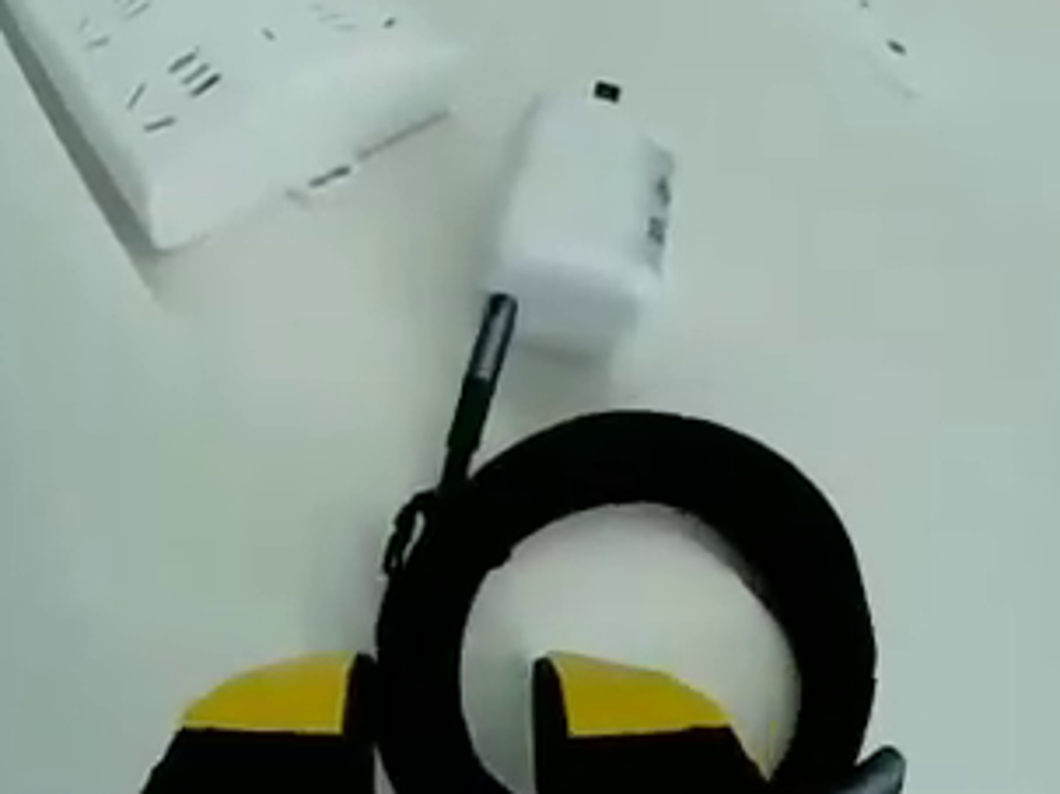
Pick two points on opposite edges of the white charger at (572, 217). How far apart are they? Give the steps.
Real span ≈ 3.3 cm
Edge pixels: (500, 209), (667, 229)
Span in pixels = sqrt((667 - 500)^2 + (229 - 209)^2) = 168 px
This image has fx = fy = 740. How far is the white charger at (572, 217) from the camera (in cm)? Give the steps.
Depth = focal length * real span / span in pixels = 740 * 3.3 / 168 = 14.5 cm
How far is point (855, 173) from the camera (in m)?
0.208
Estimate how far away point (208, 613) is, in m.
0.132
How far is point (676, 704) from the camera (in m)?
0.091
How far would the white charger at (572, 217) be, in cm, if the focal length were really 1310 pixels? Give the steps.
Depth = focal length * real span / span in pixels = 1310 * 3.3 / 168 = 25.7 cm
